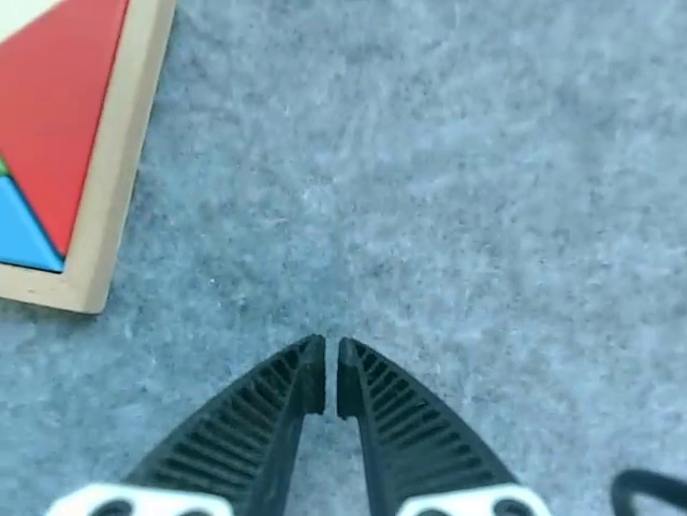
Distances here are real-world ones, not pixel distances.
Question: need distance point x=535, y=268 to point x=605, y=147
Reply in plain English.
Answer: That's roughly 0.041 m.

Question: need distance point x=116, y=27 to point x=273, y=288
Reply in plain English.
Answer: That's roughly 0.090 m.

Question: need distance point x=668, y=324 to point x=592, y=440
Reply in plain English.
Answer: That's roughly 0.038 m.

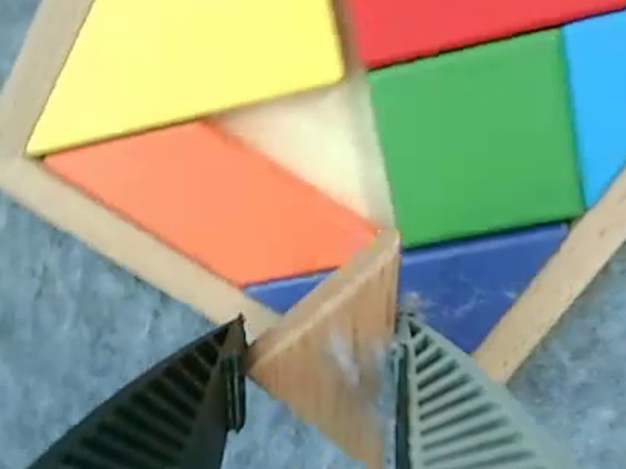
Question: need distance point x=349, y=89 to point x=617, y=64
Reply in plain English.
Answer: That's roughly 0.049 m.

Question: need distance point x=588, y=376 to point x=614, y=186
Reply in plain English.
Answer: That's roughly 0.048 m.

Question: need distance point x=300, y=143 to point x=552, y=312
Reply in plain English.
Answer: That's roughly 0.062 m.

